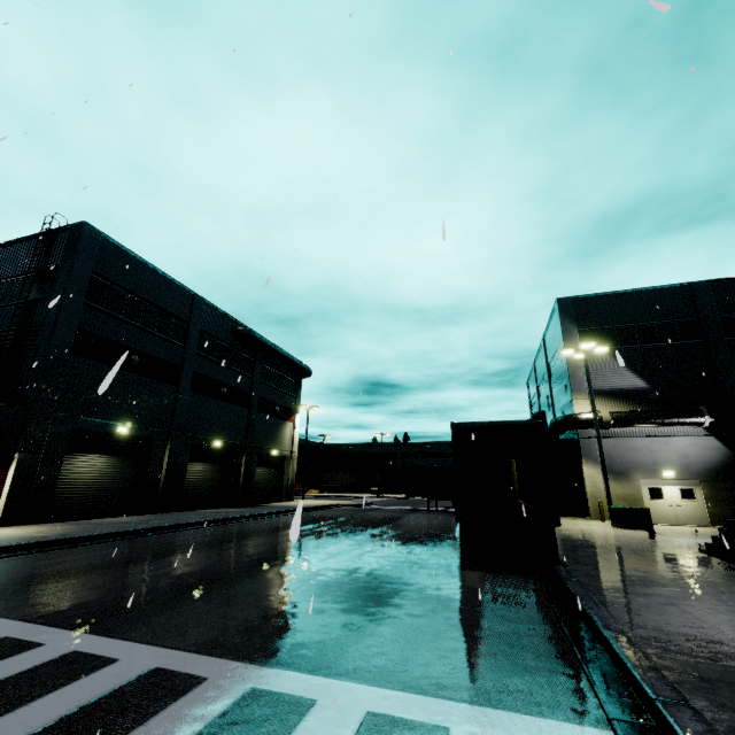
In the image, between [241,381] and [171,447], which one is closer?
[171,447]

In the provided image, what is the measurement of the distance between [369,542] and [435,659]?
9.98 metres

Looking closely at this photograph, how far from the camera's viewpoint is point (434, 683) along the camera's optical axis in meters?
4.33

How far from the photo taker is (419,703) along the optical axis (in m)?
3.94

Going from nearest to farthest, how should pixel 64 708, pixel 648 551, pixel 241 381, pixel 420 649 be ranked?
pixel 64 708 → pixel 420 649 → pixel 648 551 → pixel 241 381

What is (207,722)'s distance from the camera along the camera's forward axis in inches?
141

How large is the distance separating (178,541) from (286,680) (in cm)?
1188

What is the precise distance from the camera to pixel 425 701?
3.99 meters

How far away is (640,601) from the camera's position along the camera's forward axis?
263 inches

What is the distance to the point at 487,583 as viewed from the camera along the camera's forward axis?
8.70 meters

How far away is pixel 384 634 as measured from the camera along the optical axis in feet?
18.7

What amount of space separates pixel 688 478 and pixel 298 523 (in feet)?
93.8

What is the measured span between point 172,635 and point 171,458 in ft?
67.0

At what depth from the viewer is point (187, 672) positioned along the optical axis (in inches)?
177

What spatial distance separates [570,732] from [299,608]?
15.5 feet

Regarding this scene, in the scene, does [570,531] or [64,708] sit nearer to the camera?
[64,708]

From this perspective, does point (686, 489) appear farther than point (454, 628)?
Yes

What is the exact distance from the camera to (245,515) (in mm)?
21922

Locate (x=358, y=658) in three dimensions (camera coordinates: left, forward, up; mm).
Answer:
(115, 4922, -3899)

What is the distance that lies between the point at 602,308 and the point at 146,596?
29.2 meters

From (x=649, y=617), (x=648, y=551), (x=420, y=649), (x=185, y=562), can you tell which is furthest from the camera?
(x=648, y=551)

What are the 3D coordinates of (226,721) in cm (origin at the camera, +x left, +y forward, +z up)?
(138, 360, -347)

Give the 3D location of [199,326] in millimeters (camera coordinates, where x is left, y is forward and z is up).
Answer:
(12254, 26766, 2969)
